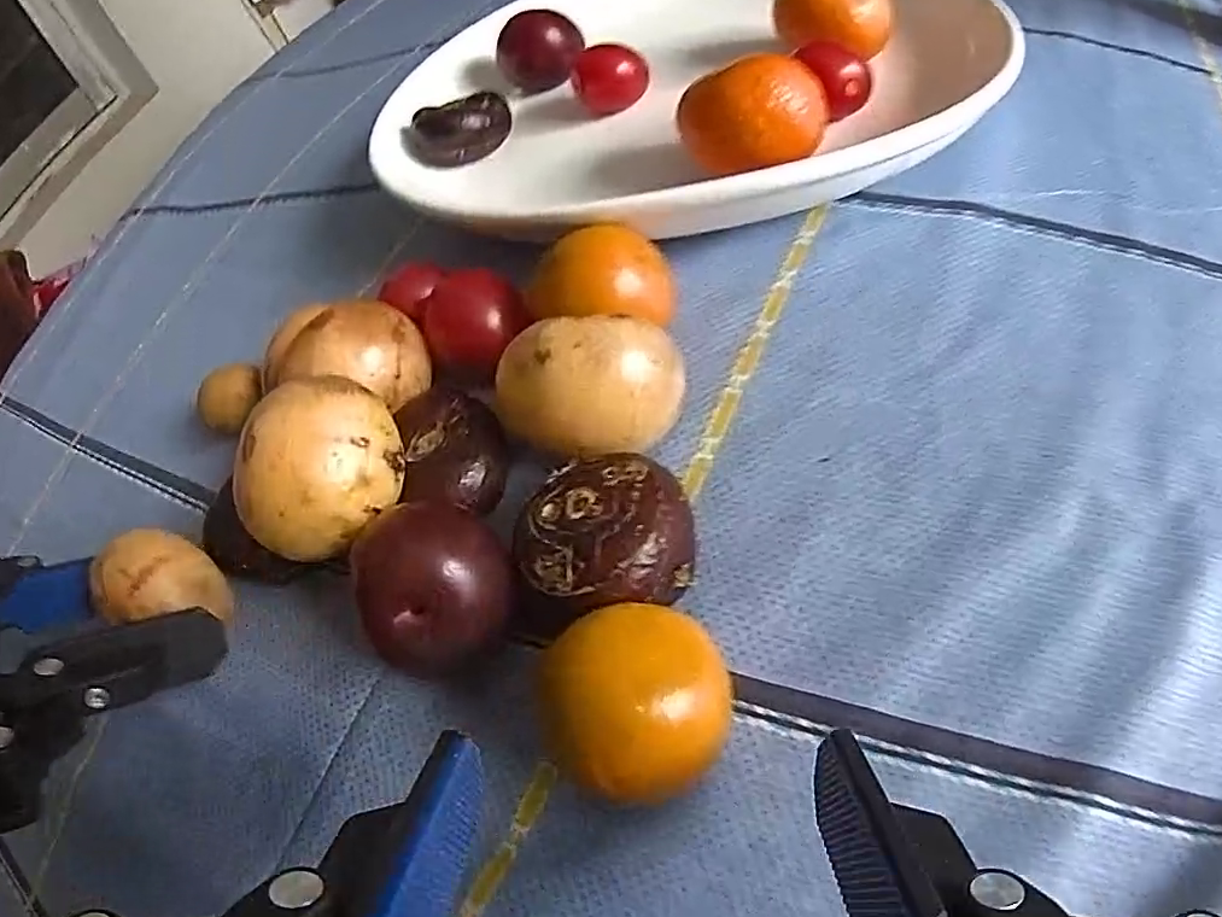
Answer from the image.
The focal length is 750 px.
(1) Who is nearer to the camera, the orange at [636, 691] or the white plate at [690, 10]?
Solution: It's the orange.
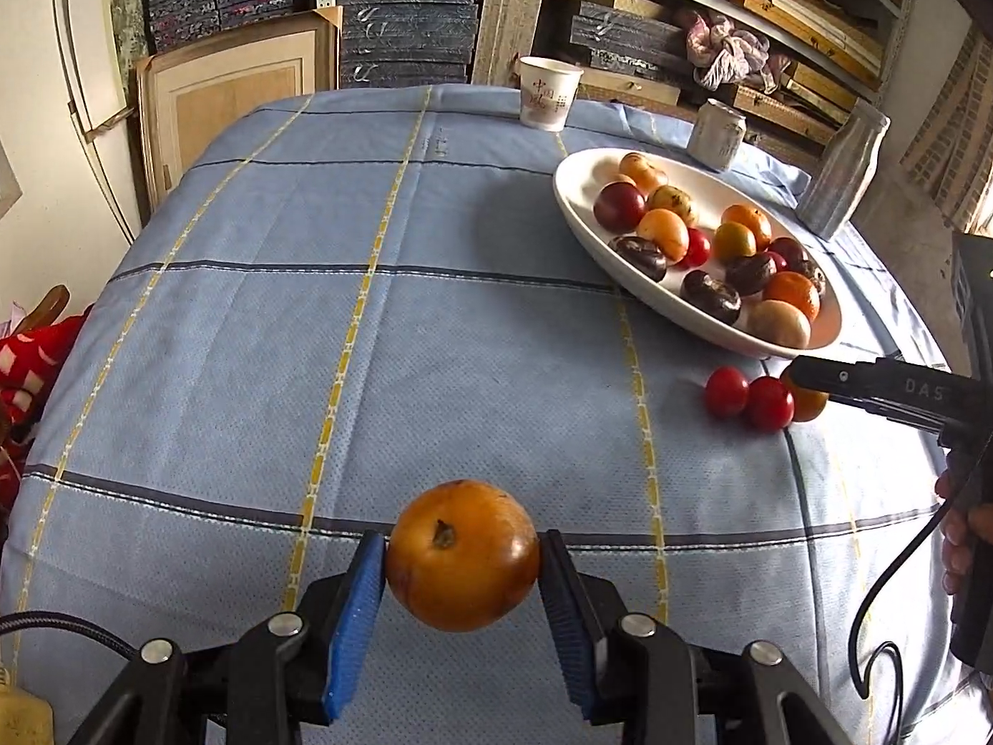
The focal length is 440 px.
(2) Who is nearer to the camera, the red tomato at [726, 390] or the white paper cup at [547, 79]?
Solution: It's the red tomato.
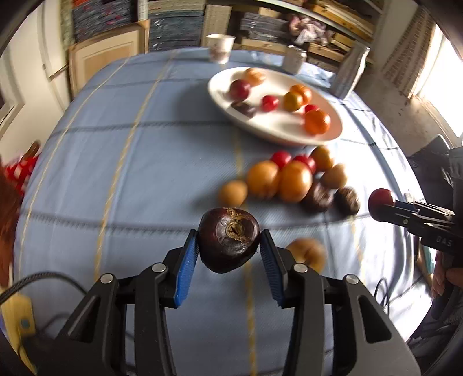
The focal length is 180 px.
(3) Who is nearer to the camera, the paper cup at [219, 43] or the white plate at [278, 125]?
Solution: It's the white plate.
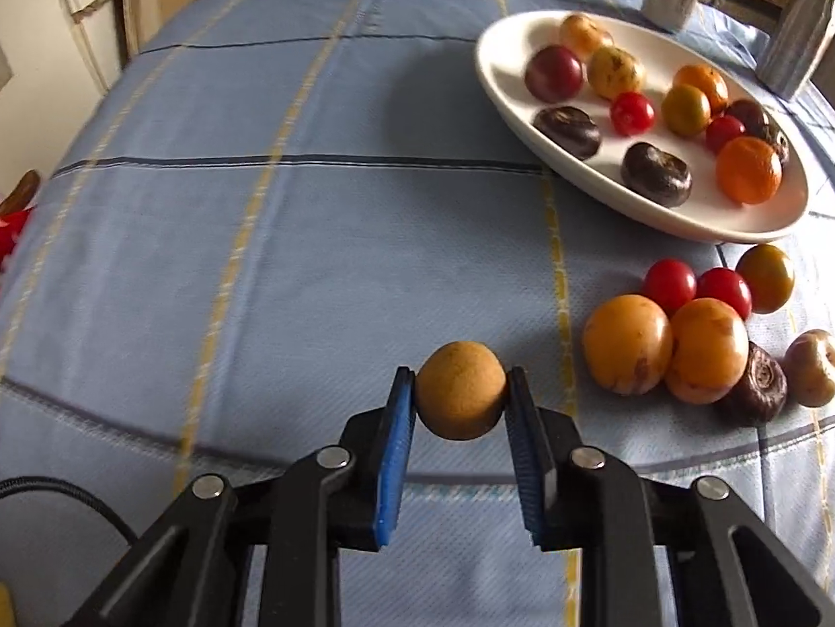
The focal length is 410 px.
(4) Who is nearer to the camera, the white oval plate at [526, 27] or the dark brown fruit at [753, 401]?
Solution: It's the dark brown fruit.
